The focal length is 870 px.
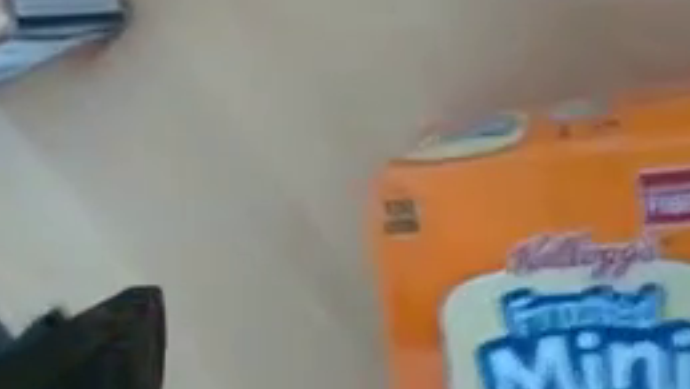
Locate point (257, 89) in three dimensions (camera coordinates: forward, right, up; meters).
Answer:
(0.182, -0.018, 0.022)

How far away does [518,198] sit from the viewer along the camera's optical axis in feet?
0.436

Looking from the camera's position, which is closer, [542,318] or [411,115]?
[542,318]

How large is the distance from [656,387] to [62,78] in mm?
143

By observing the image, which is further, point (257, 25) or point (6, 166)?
point (6, 166)

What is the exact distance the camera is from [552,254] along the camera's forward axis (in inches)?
5.21

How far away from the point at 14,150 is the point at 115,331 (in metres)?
0.132

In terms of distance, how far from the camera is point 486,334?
0.453ft

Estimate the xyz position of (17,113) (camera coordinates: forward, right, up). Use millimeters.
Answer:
(206, -78, 19)

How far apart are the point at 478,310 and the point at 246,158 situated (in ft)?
0.229

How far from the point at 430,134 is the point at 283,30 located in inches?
1.46

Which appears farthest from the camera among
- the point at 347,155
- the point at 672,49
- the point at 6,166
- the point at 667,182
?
the point at 6,166

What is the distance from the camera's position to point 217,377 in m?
0.202

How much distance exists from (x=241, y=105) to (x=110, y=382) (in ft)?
0.335

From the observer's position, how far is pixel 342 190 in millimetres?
180

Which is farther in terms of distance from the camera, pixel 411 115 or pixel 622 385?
pixel 411 115

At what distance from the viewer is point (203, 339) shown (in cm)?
20.1

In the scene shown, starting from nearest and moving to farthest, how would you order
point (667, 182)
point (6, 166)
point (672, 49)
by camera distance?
point (667, 182), point (672, 49), point (6, 166)

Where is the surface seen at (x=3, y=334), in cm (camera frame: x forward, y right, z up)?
(22.4, -8.8, -3.6)

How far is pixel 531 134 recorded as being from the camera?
14.0 cm

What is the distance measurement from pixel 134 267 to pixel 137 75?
4.5cm

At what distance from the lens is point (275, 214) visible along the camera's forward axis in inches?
7.36

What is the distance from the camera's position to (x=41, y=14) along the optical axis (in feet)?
0.567
